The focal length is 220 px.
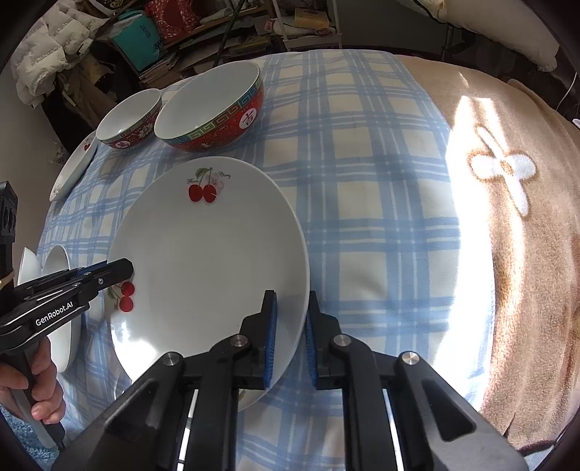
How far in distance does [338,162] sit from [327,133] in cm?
3.2

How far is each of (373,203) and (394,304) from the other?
0.214 feet

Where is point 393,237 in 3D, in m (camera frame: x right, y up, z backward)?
(0.064, 0.002, -0.128)

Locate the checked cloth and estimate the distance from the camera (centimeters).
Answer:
[362, 181], 14.4 centimeters

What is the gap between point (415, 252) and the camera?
122 mm

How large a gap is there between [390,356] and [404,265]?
2.61 inches

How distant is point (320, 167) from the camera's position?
156mm

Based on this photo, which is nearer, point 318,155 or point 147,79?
point 318,155

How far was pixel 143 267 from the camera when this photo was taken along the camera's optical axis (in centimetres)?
16.8

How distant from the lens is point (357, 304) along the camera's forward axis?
4.74 inches

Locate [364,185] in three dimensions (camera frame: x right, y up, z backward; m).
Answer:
(0.051, 0.038, -0.143)

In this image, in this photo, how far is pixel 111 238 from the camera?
19.2cm

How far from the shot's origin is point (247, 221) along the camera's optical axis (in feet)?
0.49

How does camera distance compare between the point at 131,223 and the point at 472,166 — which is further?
the point at 131,223

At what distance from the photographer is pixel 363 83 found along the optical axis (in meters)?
0.18

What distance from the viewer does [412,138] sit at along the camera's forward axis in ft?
0.47

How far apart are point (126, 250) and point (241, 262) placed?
0.390 ft

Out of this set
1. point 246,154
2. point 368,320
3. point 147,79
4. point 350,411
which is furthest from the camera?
point 147,79

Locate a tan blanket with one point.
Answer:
(526, 236)
